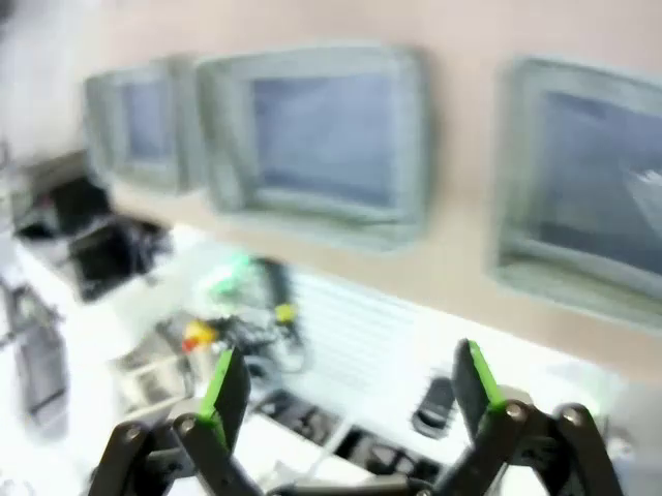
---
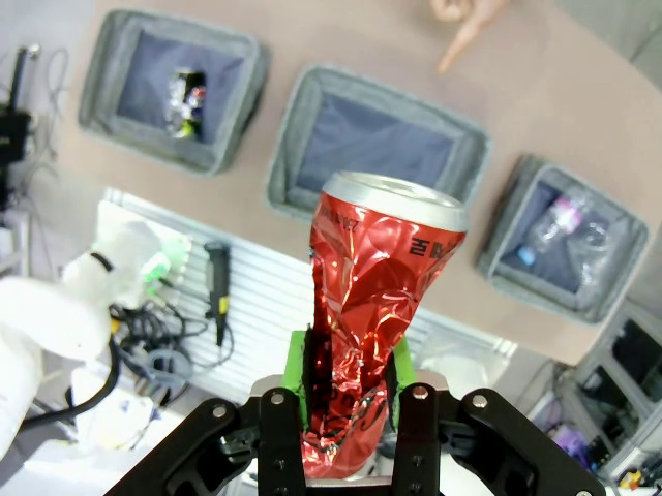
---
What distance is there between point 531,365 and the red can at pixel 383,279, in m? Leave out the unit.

1.966

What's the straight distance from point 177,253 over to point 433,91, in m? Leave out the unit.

0.626

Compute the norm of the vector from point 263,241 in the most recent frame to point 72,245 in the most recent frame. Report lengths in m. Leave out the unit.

1.600

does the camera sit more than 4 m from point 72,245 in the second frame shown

No

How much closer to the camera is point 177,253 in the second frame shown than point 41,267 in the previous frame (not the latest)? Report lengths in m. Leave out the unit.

0.905

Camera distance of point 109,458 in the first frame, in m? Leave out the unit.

0.082

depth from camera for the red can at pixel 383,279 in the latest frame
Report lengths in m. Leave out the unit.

0.104

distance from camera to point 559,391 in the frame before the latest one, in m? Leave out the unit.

0.513

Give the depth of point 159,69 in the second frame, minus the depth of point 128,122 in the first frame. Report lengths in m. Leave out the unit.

-0.110

